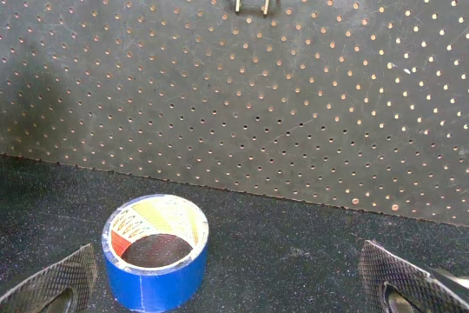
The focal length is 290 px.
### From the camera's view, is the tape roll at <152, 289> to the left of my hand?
yes

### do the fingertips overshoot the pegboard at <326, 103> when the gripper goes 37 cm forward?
yes

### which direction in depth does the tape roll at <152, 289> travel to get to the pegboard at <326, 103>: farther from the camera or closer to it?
farther

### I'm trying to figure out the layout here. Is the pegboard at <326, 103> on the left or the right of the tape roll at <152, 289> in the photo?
right

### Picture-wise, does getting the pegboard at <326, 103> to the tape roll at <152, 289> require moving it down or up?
down

